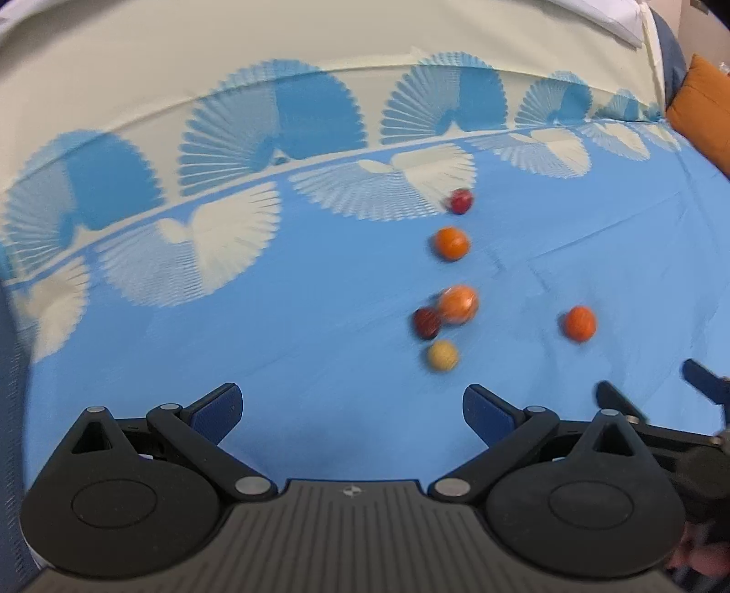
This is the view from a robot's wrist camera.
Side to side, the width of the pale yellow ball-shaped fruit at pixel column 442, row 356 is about 3 centimetres.
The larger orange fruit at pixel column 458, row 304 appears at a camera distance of 30 centimetres.
